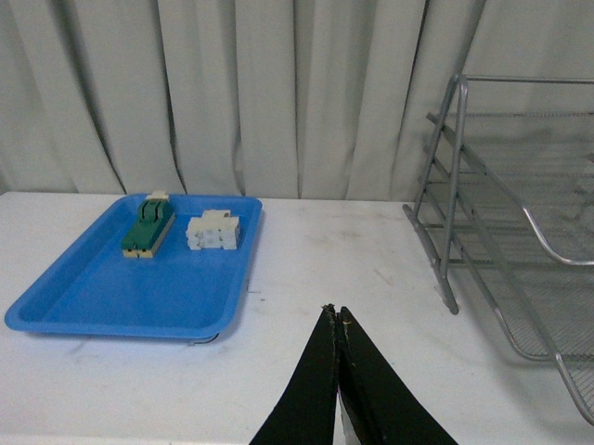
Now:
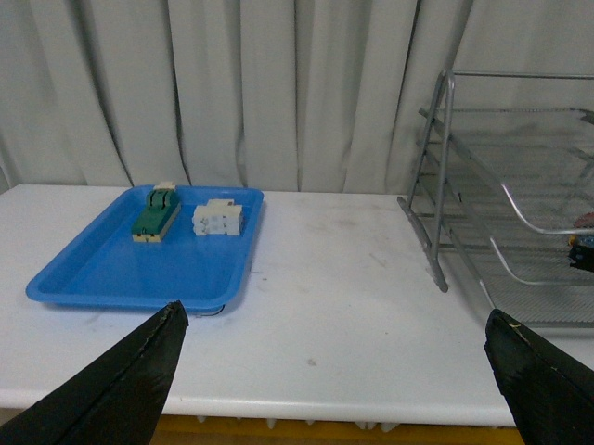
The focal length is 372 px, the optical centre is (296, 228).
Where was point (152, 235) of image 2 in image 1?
[144, 251]
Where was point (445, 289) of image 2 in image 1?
[455, 311]
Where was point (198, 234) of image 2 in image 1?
[192, 248]
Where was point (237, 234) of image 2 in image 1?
[233, 248]
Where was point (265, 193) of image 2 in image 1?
[264, 201]
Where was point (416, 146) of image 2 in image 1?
[423, 152]
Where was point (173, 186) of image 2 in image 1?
[166, 196]
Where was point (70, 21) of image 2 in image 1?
[52, 22]
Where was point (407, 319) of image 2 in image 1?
[416, 346]
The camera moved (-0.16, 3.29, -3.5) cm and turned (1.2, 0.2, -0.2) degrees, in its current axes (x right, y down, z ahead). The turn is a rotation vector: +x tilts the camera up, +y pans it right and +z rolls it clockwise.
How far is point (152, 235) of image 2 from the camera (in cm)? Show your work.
Match in image 1: (144, 251)
Lens distortion: small
With the camera's turn undone = (144, 251) rotated by (-1.2, -0.2, 0.2) degrees = (142, 258)
Shift in y = 258 - 235 = 23 px
Pixels from centre = 258 - 228 = 30 px
Depth = (focal length * move down - pixels from centre * move ahead) / shift = (372 * 3.29 - 30 * (-3.5)) / 23 = (1223.88 - (-105)) / 23 = 1328.88 / 23 = 57.8 cm
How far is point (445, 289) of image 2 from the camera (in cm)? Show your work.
Match in image 1: (455, 311)
Lens distortion: small
With the camera's turn undone = (455, 311) rotated by (-1.2, -0.2, 0.2) degrees = (454, 320)
Shift in y = 320 - 289 = 31 px
Pixels from centre = 320 - 228 = 92 px
Depth = (focal length * move down - pixels from centre * move ahead) / shift = (372 * 3.29 - 92 * (-3.5)) / 31 = (1223.88 - (-322)) / 31 = 1545.88 / 31 = 49.9 cm
